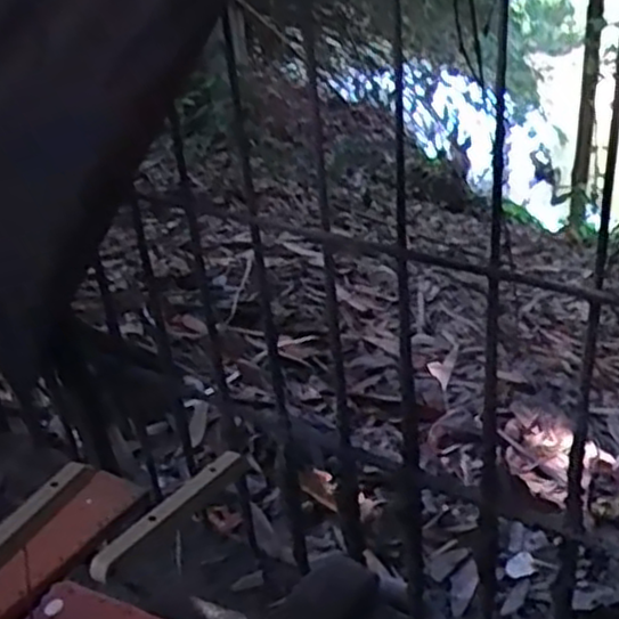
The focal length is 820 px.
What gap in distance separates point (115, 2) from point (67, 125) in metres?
0.247

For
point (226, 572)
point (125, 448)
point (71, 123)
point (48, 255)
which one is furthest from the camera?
point (125, 448)

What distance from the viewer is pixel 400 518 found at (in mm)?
2158

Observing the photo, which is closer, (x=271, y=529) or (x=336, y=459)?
(x=271, y=529)

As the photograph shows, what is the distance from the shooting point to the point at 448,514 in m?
2.137

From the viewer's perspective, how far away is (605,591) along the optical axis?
1.980m

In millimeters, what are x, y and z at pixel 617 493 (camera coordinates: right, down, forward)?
(931, 556, 2461)

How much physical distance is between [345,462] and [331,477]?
0.196 meters

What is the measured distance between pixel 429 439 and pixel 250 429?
1.896 ft

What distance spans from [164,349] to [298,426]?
0.568 meters

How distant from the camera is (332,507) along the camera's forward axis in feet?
7.068

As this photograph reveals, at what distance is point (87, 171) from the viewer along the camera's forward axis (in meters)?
1.101

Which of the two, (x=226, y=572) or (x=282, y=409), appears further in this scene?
(x=282, y=409)

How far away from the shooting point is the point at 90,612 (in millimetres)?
747

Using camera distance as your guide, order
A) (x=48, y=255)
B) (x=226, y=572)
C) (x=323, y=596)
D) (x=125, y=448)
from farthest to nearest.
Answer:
(x=125, y=448) → (x=226, y=572) → (x=48, y=255) → (x=323, y=596)

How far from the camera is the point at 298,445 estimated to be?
254.9cm

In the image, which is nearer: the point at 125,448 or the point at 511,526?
the point at 511,526

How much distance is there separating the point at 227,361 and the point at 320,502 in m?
0.878

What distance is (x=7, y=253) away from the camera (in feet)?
4.053

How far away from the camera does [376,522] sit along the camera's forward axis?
2.175 meters

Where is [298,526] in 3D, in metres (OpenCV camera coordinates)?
(-0.030, 0.577, 2.162)

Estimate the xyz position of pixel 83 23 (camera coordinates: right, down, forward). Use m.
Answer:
(-0.242, -0.307, 0.881)

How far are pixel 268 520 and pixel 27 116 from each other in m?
1.405
